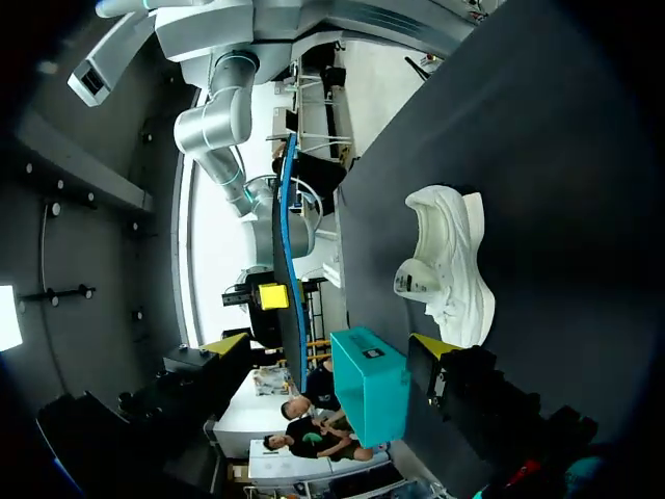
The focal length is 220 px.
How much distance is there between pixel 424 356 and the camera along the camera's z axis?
7.9 cm

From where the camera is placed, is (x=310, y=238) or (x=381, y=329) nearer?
(x=310, y=238)

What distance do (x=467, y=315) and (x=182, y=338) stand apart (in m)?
3.38

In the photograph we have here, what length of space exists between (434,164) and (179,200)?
10.699 feet

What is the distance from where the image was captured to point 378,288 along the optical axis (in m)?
0.70

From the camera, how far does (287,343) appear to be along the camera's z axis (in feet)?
0.74

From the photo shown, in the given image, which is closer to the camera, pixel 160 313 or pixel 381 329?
pixel 381 329

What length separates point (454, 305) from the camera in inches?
10.74

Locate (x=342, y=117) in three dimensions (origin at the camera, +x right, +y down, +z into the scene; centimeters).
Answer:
(19.0, -221.5, 305.8)

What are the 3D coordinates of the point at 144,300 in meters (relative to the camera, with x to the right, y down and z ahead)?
(-2.738, 0.679, 2.322)

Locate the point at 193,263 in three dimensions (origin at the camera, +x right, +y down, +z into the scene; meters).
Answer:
(-2.100, 0.132, 2.903)

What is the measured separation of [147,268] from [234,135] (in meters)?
3.21

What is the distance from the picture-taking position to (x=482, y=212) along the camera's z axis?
282 mm

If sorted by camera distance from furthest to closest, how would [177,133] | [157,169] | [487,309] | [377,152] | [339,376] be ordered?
[157,169] → [339,376] → [377,152] → [177,133] → [487,309]

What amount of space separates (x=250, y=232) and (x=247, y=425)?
366.5 cm

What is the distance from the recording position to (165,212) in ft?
8.21

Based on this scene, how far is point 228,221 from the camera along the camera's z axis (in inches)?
119.17

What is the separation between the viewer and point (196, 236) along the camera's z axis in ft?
9.58

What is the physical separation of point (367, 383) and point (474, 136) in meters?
0.57

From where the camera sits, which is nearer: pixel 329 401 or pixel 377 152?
pixel 377 152

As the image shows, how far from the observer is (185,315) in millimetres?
2503

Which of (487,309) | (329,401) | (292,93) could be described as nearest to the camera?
(487,309)

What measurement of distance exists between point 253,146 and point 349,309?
3230 millimetres
